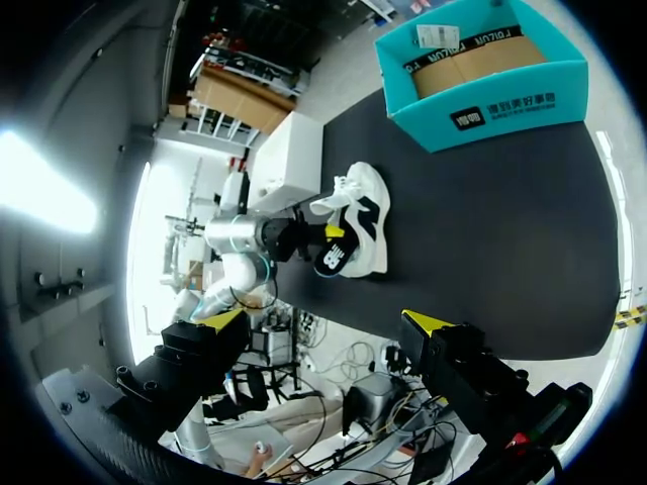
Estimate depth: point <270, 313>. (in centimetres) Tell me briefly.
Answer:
From the viewpoint of this photo, point <270, 313> is 237.4 centimetres away.
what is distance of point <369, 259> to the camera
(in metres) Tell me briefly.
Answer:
Point <369, 259> lies at roughly 0.454 metres from the camera.
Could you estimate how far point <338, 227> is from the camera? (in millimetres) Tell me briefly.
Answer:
Looking through the camera, point <338, 227> is about 465 millimetres away.
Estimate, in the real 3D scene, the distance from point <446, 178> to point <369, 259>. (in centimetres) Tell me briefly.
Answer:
The actual distance between point <446, 178> and point <369, 259> is close to 23.9 centimetres.
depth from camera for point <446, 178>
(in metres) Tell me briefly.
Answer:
The estimated depth of point <446, 178> from the camera is 0.374 metres.
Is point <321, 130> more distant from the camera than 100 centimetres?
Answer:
No
